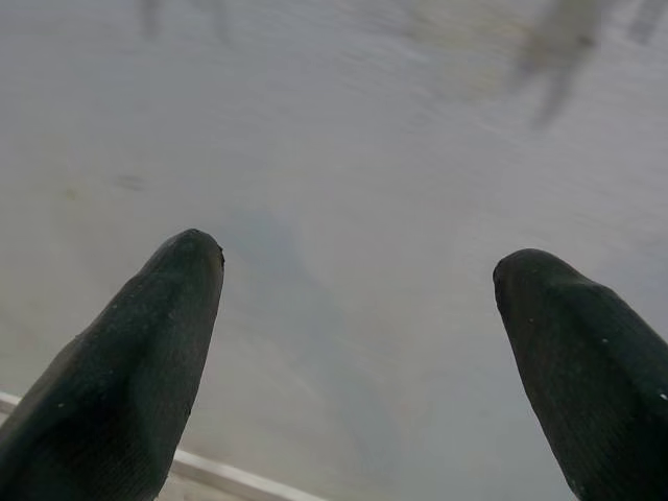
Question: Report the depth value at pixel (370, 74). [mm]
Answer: I'd estimate 248 mm.

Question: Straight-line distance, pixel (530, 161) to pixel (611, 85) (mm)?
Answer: approx 55 mm

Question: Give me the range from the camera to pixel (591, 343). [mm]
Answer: Its depth is about 67 mm.

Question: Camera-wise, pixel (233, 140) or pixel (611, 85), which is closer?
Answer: Pixel (611, 85) is closest.

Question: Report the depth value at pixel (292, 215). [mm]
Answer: About 328 mm.

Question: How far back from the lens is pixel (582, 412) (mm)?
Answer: The depth is 68 mm.

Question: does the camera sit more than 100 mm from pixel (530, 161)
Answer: Yes.

